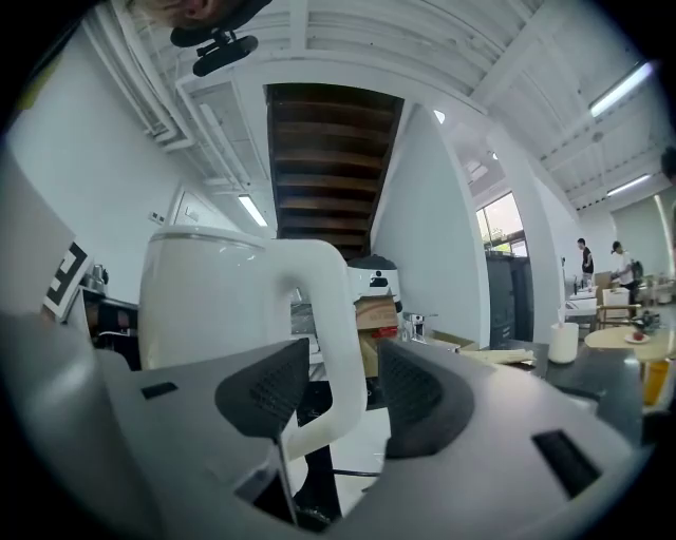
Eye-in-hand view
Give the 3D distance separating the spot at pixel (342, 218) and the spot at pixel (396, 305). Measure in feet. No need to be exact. Approximately 5 ft.
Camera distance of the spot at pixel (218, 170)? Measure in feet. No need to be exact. Approximately 6 ft.
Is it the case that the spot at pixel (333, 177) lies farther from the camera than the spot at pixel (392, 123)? Yes.
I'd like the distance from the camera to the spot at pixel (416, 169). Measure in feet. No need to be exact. Approximately 4 ft.
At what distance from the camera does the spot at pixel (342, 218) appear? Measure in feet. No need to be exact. Approximately 7 ft.
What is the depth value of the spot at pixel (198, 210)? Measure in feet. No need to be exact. Approximately 6 ft.
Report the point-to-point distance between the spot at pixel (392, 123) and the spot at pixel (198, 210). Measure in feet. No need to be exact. Approximately 9 ft.
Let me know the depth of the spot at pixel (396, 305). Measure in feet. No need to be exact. Approximately 4 ft.
